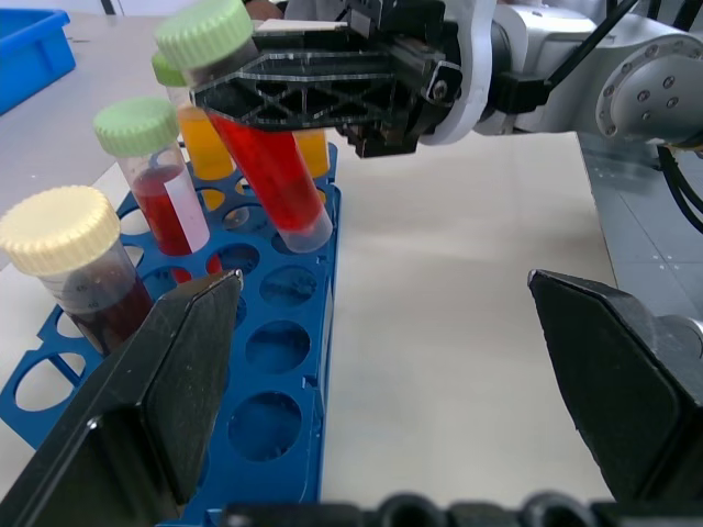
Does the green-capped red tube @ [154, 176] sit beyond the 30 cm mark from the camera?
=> No.
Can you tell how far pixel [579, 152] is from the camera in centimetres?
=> 36.4
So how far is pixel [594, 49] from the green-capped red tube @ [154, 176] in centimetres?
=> 20.2
